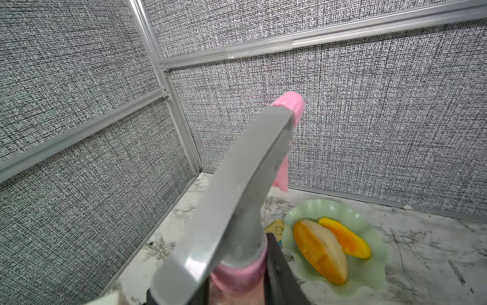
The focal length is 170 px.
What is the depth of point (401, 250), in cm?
43.0
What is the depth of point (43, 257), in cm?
41.8
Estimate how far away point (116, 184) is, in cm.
55.4
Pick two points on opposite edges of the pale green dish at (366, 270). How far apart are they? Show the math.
Real size: about 20.5 cm
Edge pixels: (319, 280), (354, 211)
Apparent size = sqrt((354 - 319)^2 + (280 - 211)^2) = 77 px
